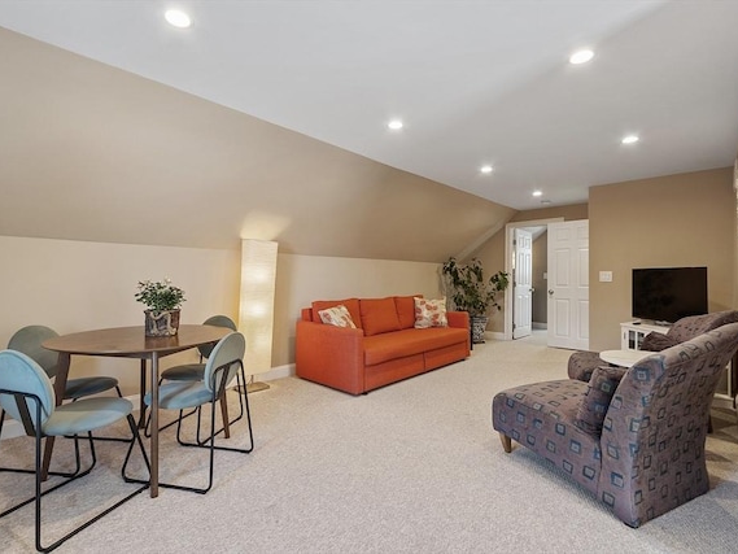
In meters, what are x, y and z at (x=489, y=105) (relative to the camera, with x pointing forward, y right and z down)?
(2.77, 0.88, -1.25)

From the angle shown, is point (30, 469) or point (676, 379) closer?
point (676, 379)

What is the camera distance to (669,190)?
458 centimetres

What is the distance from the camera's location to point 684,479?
2.00 m

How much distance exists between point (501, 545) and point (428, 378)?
8.92 ft

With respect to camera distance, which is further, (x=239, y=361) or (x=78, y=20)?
(x=239, y=361)

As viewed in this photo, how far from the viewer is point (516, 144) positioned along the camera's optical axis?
141 inches

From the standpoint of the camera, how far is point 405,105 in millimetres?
2729

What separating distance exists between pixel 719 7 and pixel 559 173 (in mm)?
2779

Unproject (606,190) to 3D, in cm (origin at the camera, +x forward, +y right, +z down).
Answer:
(502, 310, -114)

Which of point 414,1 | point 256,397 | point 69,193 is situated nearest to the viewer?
point 414,1

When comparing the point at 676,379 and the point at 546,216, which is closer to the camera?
the point at 676,379

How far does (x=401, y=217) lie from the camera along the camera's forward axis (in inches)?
202

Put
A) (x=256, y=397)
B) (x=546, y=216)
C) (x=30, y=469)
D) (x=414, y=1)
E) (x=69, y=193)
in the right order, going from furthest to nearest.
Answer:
(x=546, y=216) > (x=256, y=397) > (x=69, y=193) > (x=30, y=469) > (x=414, y=1)

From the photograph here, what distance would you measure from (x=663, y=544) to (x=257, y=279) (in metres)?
3.46

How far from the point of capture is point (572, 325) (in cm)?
609

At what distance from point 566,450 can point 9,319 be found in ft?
12.6

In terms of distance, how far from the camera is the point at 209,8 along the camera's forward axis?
1.72 meters

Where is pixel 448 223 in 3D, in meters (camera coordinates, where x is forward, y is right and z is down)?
(5.92, 1.23, -0.83)

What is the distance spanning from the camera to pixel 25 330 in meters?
2.46

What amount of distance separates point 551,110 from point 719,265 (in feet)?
10.2

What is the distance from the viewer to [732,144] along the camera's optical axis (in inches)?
141

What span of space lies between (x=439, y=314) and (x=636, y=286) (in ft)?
7.75
